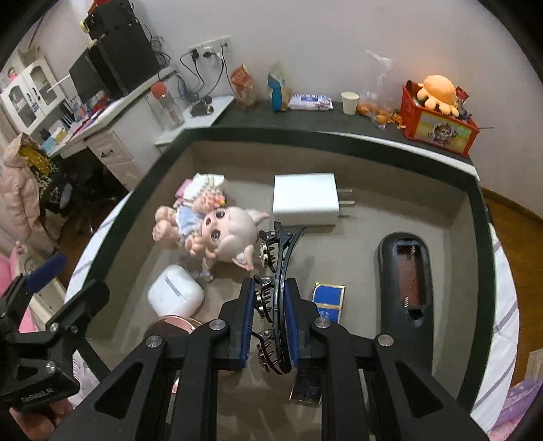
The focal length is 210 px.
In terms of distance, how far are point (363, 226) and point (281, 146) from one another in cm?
9.6

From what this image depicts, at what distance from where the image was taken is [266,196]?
0.628ft

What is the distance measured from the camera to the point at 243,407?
4.26 inches

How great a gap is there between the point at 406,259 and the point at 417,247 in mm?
15

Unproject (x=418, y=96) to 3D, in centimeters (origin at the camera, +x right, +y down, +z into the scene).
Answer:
(58.2, -52.3, 51.5)

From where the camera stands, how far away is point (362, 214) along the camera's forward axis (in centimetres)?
16.4

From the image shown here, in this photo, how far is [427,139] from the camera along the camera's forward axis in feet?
1.939

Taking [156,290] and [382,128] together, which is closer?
[156,290]

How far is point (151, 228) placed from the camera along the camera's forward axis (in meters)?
0.184

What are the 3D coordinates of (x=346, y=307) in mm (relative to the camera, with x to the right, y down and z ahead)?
(55, 52, 132)

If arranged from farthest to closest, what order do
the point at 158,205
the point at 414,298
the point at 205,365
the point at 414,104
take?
the point at 414,104, the point at 158,205, the point at 414,298, the point at 205,365

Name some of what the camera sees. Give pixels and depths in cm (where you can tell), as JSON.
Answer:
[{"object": "grey tray", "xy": [339, 139], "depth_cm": 14.3}, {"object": "round pink compact", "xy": [170, 326], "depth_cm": 9.7}, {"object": "paper cup", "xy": [350, 102], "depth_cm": 69.8}, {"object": "pink pig doll", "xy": [227, 237], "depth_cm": 13.7}, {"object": "black remote", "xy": [407, 278], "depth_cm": 11.8}, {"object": "orange plush", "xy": [438, 90]}]

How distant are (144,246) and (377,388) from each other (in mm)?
208

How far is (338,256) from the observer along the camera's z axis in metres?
0.151

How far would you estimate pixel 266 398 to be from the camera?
11.0cm

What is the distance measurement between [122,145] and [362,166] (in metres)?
0.949

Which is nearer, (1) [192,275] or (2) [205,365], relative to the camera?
(2) [205,365]

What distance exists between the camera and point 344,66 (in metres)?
0.639
